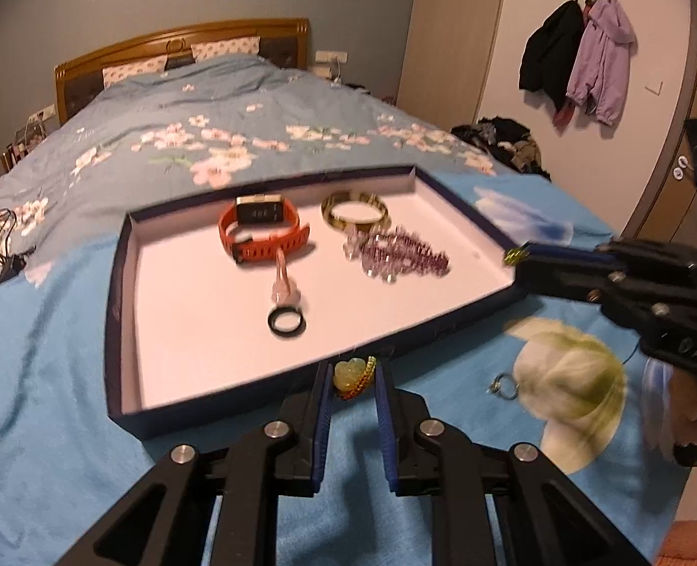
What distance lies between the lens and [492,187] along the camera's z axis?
0.391m

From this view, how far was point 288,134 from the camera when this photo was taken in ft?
2.448

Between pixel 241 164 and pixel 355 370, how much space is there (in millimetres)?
466

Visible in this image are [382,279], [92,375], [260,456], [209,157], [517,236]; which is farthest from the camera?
[209,157]

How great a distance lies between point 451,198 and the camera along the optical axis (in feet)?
0.957

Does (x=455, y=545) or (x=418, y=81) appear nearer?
(x=455, y=545)

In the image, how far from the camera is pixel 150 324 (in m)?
0.173

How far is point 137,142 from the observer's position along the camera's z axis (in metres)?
0.508

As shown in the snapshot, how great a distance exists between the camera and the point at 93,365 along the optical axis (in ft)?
0.465

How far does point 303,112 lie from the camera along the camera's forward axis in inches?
36.18

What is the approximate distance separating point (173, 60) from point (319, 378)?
85.11 inches

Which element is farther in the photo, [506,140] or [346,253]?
[506,140]

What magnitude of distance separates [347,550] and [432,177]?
0.325 m

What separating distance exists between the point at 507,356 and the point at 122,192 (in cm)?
53.6

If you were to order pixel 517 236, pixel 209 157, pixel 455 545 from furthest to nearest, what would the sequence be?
pixel 209 157
pixel 517 236
pixel 455 545

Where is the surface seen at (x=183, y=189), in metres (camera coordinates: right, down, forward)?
(-0.247, -0.142, 0.402)

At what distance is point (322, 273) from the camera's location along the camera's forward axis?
0.225 m

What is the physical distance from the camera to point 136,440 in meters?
0.119

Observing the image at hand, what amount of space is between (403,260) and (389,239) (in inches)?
0.86

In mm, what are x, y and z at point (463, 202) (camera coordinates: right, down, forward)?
(111, -78, 279)

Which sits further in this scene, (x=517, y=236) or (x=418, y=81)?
(x=418, y=81)

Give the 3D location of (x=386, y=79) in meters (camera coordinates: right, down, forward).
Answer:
(0.315, -1.734, 2.207)

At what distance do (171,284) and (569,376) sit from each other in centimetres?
29.8
